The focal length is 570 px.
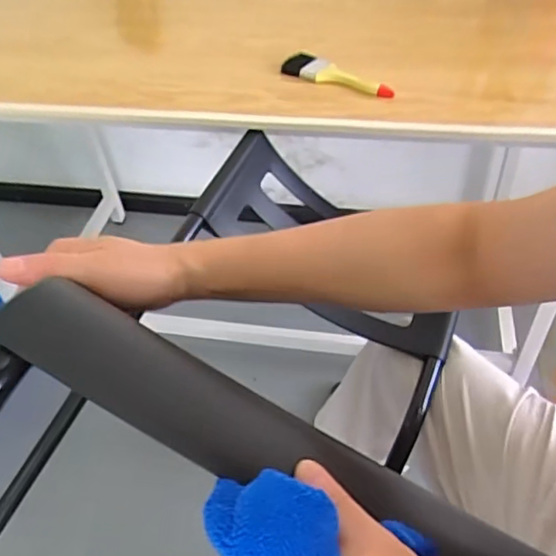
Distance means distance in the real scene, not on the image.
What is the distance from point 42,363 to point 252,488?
0.392ft

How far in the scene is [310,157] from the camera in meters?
1.45

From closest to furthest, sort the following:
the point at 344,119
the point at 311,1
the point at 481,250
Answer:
the point at 481,250
the point at 344,119
the point at 311,1

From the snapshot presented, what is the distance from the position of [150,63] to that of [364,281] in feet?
1.96

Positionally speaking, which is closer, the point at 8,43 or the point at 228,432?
the point at 228,432

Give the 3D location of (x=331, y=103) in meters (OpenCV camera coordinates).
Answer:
(0.072, -0.233, 0.747)

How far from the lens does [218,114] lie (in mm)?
758

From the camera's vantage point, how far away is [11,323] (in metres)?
0.29

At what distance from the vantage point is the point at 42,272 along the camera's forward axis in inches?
13.33

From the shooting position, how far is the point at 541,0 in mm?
910

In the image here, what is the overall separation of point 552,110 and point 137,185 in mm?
1164

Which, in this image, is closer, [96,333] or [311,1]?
[96,333]

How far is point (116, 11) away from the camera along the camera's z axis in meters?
1.02

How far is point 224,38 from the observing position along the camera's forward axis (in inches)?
35.33

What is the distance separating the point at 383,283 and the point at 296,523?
22.4cm

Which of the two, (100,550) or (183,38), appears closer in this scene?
(183,38)

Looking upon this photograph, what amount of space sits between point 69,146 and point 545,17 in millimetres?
1144

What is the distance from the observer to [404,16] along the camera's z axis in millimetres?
910

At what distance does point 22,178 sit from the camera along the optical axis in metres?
1.70

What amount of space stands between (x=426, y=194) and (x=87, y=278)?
137.6 centimetres

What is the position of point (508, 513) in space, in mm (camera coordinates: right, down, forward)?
(233, 237, 587)

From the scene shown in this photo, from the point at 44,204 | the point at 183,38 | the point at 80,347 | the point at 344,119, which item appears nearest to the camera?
the point at 80,347

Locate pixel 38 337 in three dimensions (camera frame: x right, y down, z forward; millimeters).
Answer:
(-121, 30, 289)
